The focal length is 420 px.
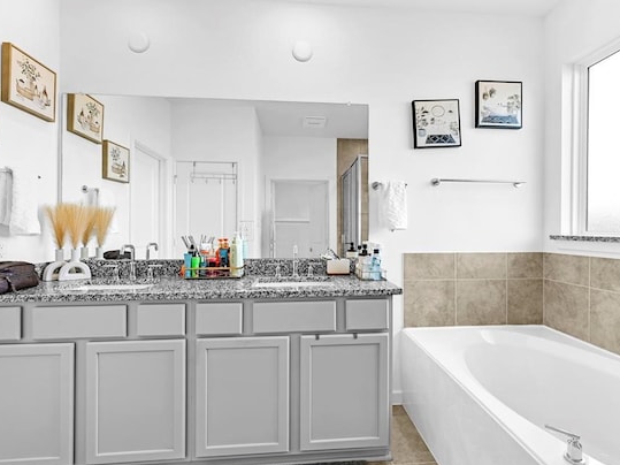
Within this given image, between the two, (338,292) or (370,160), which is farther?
(370,160)

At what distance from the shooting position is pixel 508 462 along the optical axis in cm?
137

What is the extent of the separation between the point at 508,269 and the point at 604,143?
927 millimetres

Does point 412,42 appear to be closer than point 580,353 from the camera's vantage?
No

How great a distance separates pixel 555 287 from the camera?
262 centimetres

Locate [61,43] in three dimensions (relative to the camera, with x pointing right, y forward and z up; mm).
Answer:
(-1450, 2530, 1106)

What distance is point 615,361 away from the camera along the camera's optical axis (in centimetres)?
202

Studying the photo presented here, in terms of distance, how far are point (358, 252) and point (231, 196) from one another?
2.77ft

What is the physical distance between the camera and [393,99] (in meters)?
2.67

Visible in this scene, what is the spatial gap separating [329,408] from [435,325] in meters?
1.04

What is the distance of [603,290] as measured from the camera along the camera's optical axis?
2.21 metres

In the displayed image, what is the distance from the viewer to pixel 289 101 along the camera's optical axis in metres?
2.60

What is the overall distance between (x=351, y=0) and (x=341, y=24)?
0.15m

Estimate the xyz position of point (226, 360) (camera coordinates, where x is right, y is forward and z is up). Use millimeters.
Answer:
(-385, 1954, -591)

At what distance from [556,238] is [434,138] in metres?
0.98

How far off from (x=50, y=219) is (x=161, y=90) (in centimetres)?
97

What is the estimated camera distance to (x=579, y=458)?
3.88ft

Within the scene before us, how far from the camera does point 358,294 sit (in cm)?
200

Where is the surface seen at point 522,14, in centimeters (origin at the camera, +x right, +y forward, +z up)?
(139, 272, 142)

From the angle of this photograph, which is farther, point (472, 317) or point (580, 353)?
point (472, 317)

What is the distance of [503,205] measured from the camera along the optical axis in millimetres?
2738
